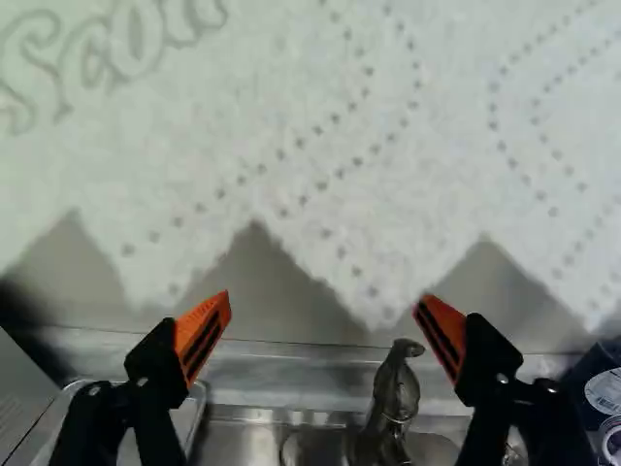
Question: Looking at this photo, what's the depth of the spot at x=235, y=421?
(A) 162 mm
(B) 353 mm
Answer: B

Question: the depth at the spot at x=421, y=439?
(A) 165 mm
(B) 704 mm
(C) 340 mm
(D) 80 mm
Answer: C

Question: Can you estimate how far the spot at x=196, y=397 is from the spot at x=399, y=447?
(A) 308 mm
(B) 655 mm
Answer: A

